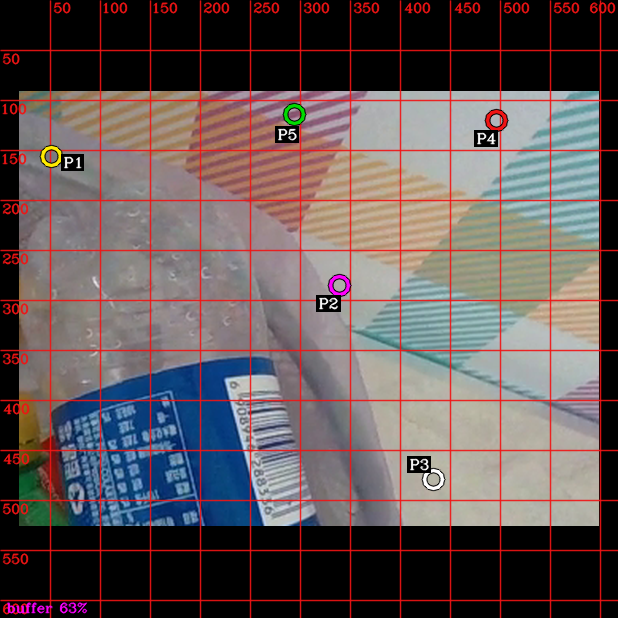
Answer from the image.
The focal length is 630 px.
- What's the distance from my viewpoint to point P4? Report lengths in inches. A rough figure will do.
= 13
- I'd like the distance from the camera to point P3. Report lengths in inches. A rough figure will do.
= 19
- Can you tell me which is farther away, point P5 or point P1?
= point P5
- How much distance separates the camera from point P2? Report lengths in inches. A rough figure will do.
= 19
